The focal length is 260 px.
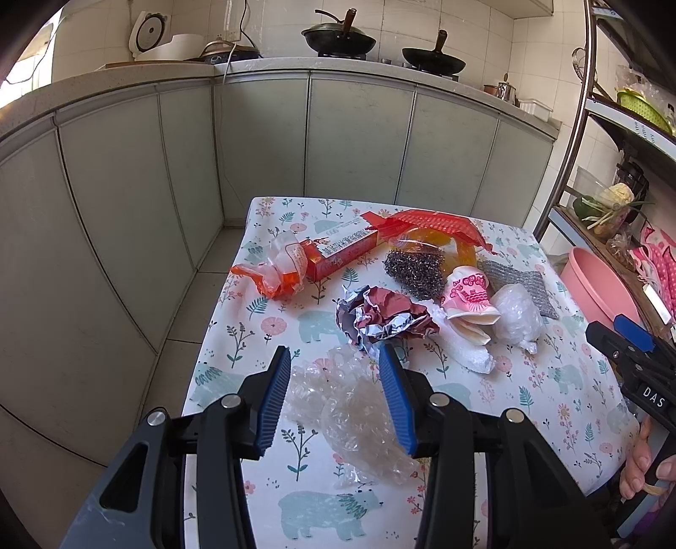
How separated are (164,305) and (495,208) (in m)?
1.45

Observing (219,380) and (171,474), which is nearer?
(171,474)

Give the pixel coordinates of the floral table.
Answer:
(549,397)

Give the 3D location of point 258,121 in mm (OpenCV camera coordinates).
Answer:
(-298, -635, 817)

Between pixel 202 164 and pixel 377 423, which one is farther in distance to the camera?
pixel 202 164

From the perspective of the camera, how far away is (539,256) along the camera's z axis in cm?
36.2

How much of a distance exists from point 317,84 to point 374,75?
212mm

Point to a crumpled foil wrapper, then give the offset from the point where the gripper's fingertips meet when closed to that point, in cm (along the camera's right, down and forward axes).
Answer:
[380,317], offset (3.5, -1.2, 6.8)

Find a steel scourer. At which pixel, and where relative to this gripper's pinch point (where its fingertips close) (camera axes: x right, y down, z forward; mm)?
[414,270], offset (79, -52, 124)

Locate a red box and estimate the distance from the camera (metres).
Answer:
(347,249), 0.287 metres

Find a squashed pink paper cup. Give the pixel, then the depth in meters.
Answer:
(467, 298), 0.230 meters

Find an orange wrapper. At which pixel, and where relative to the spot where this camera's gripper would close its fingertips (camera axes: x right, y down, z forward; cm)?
[279, 270], offset (-5.1, -5.0, 10.1)

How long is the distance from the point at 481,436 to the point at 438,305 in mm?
193

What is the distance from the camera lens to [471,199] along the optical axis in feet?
3.47

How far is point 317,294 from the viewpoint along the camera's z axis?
0.867 feet

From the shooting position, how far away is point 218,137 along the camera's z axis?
84.0cm

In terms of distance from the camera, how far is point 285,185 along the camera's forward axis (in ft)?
3.35

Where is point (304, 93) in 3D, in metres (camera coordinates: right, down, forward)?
(-0.116, -0.708, 0.752)

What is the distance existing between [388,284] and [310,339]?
11.2 cm

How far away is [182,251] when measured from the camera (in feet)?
2.49

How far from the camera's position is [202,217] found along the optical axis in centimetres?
89.0

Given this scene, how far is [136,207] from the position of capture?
1.556 ft

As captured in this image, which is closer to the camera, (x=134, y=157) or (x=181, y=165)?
(x=134, y=157)
